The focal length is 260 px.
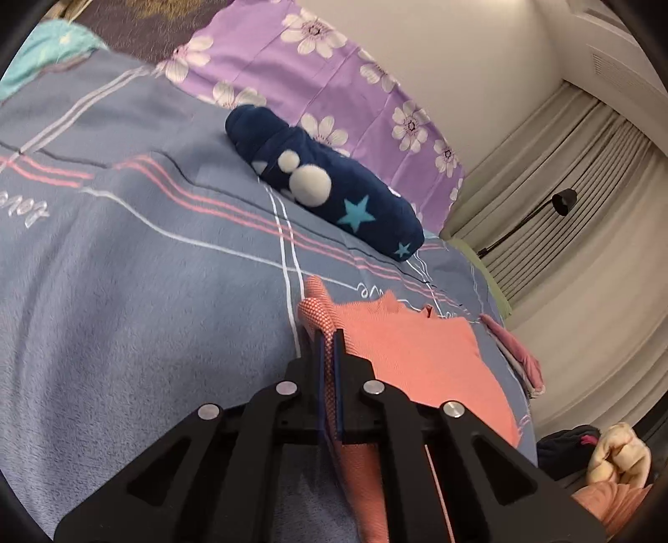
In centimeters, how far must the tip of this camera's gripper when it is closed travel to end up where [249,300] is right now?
5.7

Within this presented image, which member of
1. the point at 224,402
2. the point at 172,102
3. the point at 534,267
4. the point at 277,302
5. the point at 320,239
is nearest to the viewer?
the point at 224,402

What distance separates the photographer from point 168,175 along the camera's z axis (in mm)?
160

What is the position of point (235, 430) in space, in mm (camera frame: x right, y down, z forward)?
(-29, 48, 63)

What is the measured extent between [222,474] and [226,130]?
1.257 feet

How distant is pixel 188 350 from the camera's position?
4.10 inches

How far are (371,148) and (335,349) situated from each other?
97.6 centimetres

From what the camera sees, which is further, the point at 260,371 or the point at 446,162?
the point at 446,162

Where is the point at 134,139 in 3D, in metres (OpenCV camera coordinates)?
(-0.217, -0.146, 0.193)

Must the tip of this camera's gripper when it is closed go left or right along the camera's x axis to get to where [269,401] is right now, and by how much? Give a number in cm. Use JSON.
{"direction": "left", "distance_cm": 1.9}

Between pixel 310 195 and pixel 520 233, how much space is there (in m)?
1.413

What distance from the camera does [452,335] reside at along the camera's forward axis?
0.316 m

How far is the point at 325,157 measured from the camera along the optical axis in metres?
0.348

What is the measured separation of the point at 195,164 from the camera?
20.2cm

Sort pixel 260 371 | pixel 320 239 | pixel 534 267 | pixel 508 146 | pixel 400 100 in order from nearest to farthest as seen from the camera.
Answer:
pixel 260 371 → pixel 320 239 → pixel 400 100 → pixel 534 267 → pixel 508 146

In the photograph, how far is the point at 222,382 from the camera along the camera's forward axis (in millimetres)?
106

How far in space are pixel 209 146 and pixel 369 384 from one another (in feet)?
0.945

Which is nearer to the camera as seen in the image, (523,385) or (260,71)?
(523,385)

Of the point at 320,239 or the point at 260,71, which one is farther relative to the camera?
the point at 260,71

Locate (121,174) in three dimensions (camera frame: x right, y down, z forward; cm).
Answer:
(-13.9, -6.4, 11.8)

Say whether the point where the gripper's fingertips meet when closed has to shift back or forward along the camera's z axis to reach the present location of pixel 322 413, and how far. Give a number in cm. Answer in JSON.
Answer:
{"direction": "back", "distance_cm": 5.8}

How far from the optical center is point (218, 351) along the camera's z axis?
0.381 feet

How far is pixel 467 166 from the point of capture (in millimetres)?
1464

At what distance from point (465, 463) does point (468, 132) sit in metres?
1.722

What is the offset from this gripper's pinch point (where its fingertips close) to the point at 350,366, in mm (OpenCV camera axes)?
(8, 2, -35)

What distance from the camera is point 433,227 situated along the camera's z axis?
4.247ft

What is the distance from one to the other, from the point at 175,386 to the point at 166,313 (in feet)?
0.123
